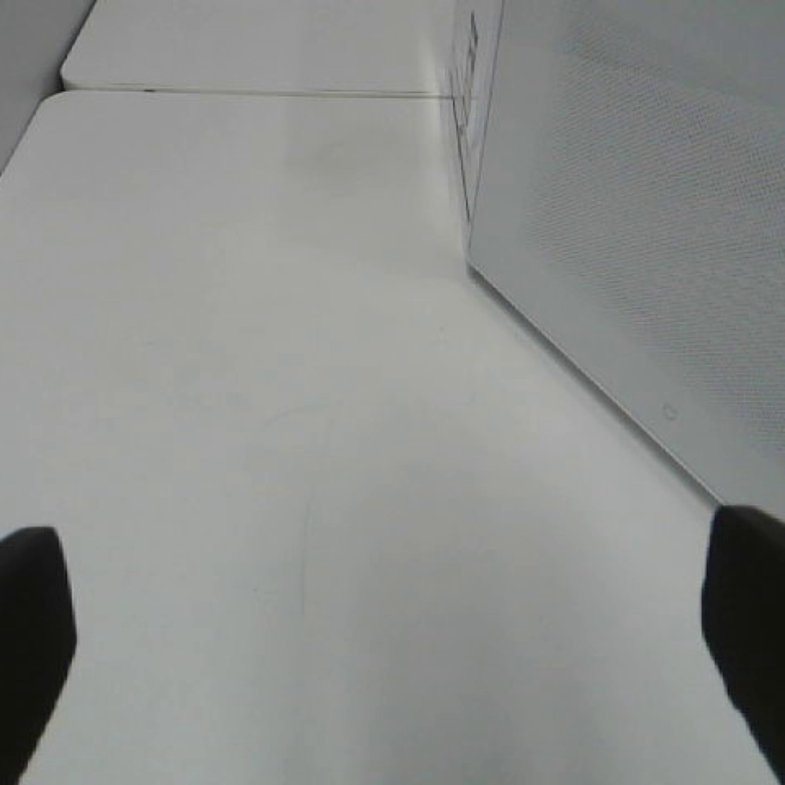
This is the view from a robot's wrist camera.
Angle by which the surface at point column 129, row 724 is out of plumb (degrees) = 90
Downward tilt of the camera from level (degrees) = 50
